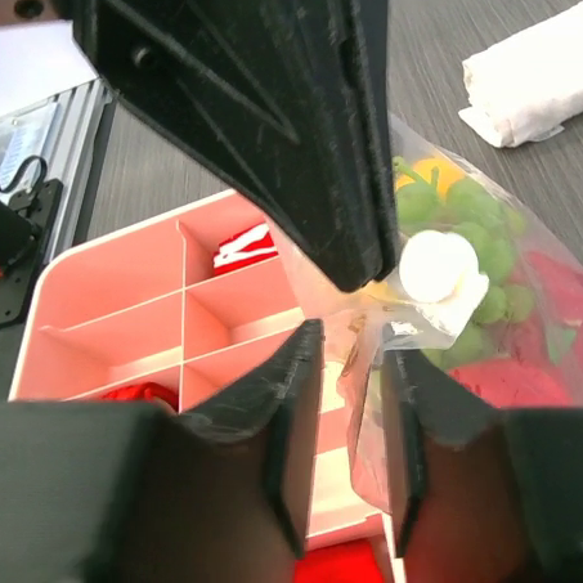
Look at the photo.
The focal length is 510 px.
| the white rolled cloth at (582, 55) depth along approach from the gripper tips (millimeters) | 300 |
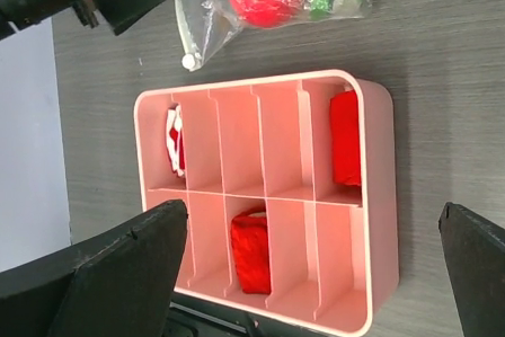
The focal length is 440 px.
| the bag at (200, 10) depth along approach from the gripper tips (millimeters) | 338 |
